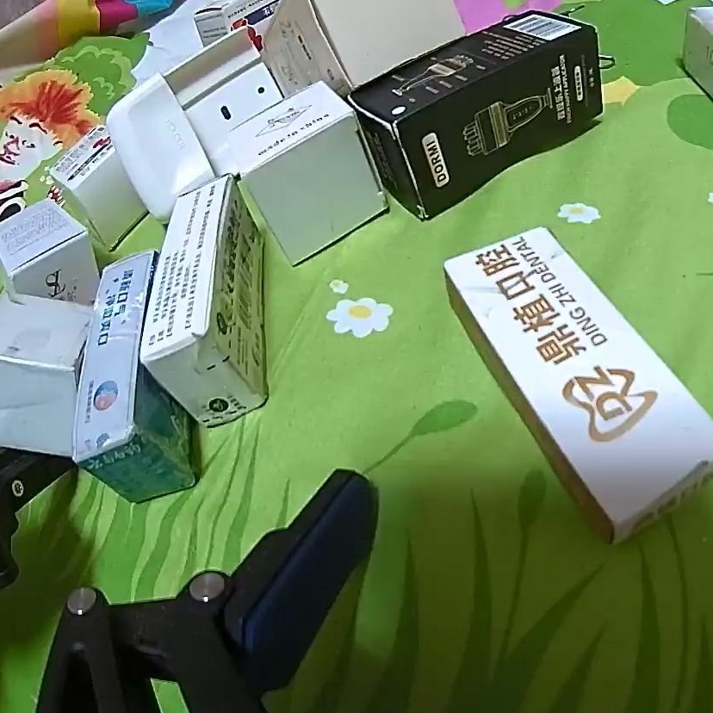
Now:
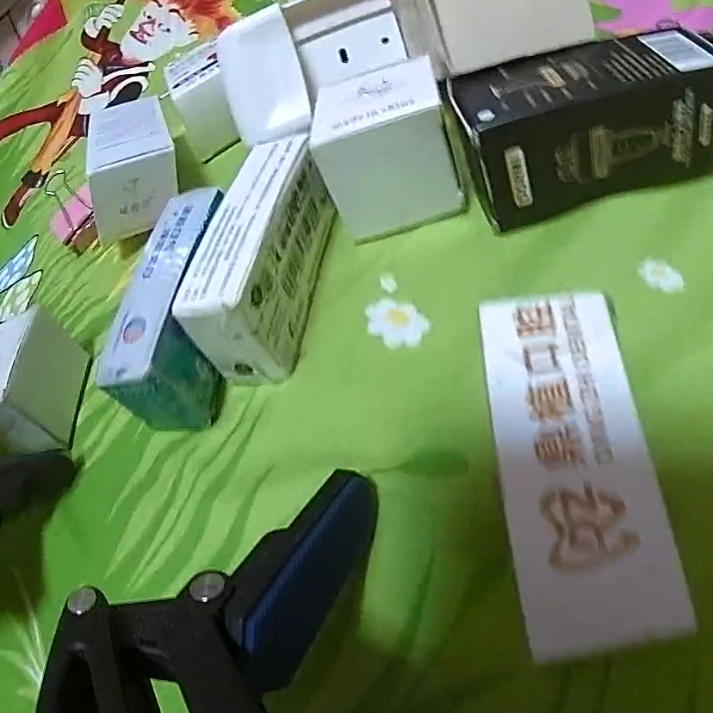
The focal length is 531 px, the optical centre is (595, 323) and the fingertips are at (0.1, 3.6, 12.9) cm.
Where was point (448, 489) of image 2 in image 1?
[461, 435]
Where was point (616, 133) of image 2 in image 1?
[509, 105]
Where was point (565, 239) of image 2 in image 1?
[486, 208]
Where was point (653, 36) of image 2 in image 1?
[513, 22]
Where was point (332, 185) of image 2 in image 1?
[264, 212]
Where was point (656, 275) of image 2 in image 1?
[575, 213]
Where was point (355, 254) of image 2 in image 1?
[296, 275]
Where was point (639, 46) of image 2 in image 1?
[506, 31]
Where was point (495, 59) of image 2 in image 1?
[386, 68]
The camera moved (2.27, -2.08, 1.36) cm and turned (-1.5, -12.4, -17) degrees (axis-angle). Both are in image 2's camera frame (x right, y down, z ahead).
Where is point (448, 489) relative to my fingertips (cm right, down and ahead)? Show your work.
Match in image 1: (461, 435)
Lens distortion: small
With the camera's turn undone = (461, 435) rotated by (1.5, 12.4, 17) degrees = (554, 391)
Parallax in x = 554 - 448 = 106 px
Pixels from centre = 554 - 595 = -41 px
Depth = (focal length * move right - pixels from centre * move ahead) / parallax = (531 * 2.27 - (-41) * 1.36) / 106 = (1205.37 - (-55.76)) / 106 = 1261.13 / 106 = 11.9 cm
Right of the camera: about -3.5 cm
Down from the camera: about 4.0 cm
From the fingertips = (right, down, depth) - fingertips = (-3.5, 4.0, 11.9) - (0.1, 3.6, 12.9) = (-3.6, 0.4, -1.0) cm
If I closed now, would that point be between the fingertips? maybe
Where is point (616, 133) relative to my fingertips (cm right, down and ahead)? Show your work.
Match in image 1: (509, 105)
Lens distortion: large, but it has little effect on this depth
With the camera's turn undone = (509, 105) rotated by (1.5, 12.4, 17) degrees = (693, 90)
Parallax in x = 693 - 616 = 77 px
Pixels from centre = 693 - 595 = 98 px
Depth = (focal length * move right - pixels from centre * move ahead) / parallax = (531 * 2.27 - 98 * 1.36) / 77 = (1205.37 - 133.28) / 77 = 1072.09 / 77 = 13.9 cm
Right of the camera: about 0.6 cm
Down from the camera: about -5.2 cm
From the fingertips = (right, down, depth) - fingertips = (0.6, -5.2, 13.9) - (0.1, 3.6, 12.9) = (0.5, -8.8, 1.0) cm
If I closed now, would that point be between the fingertips? no
